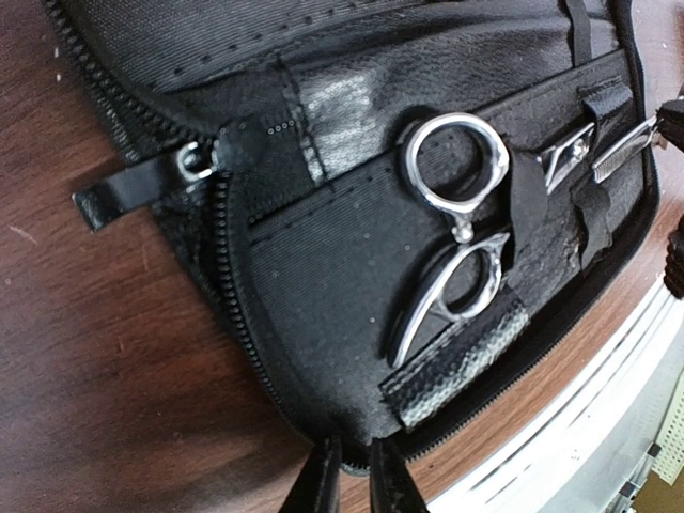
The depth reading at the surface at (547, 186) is 109 mm.
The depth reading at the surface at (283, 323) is 83 mm.
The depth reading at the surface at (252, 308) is 75 mm.
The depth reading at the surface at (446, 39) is 79 mm.
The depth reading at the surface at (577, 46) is 104 mm.
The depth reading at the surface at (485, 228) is 101 mm.
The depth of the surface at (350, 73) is 71 mm.
